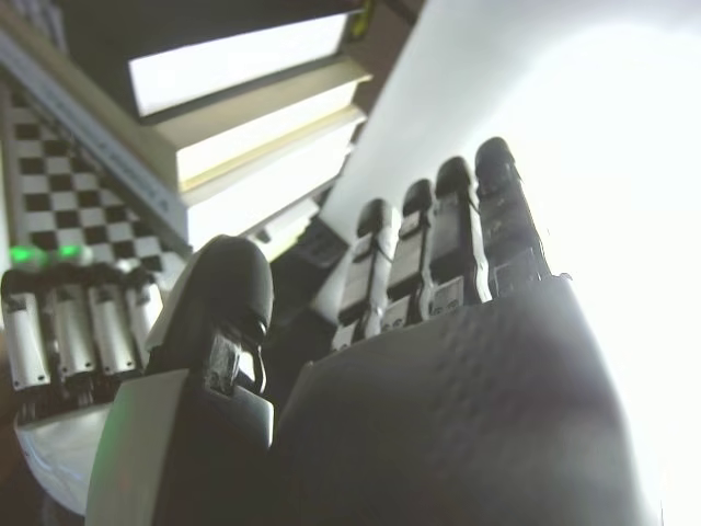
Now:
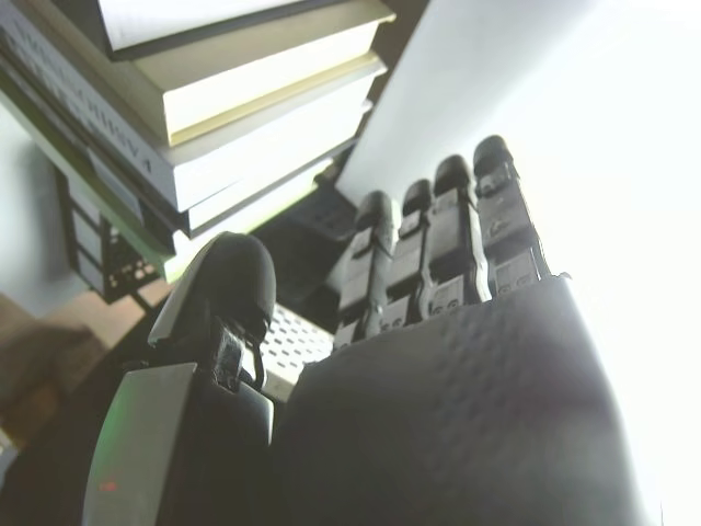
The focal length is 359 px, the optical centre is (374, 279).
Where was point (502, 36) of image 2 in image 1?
[464, 86]
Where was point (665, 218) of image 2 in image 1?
[615, 239]
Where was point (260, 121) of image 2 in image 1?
[257, 167]
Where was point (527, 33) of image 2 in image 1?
[485, 83]
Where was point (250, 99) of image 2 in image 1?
[249, 149]
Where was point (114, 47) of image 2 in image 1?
[141, 114]
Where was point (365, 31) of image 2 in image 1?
[345, 89]
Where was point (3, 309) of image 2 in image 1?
out of view
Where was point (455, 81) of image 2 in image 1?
[425, 123]
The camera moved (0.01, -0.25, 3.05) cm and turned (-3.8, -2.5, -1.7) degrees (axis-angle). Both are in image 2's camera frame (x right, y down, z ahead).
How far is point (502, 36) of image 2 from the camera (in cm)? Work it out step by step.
Match in image 1: (464, 86)
Lens distortion: small
Corrected for the turn = (464, 86) rotated by (3.8, 2.5, 1.7) degrees = (491, 55)
Parallax in y = 55 - 36 = 19 px
Pixels from centre = 55 - 279 = -224 px
Depth = (focal length * move down - pixels from centre * move ahead) / parallax = (359 * (-0.25) - (-224) * 3.05) / 19 = (-89.75 - (-683.2)) / 19 = 593.45 / 19 = 31.2 cm
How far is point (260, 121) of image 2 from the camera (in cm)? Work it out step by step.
Match in image 1: (257, 167)
Lens distortion: small
Corrected for the turn = (257, 167) rotated by (3.8, 2.5, 1.7) degrees = (275, 139)
Parallax in y = 139 - 121 = 18 px
Pixels from centre = 139 - 279 = -140 px
Depth = (focal length * move down - pixels from centre * move ahead) / parallax = (359 * (-0.25) - (-140) * 3.05) / 18 = (-89.75 - (-427)) / 18 = 337.25 / 18 = 18.7 cm
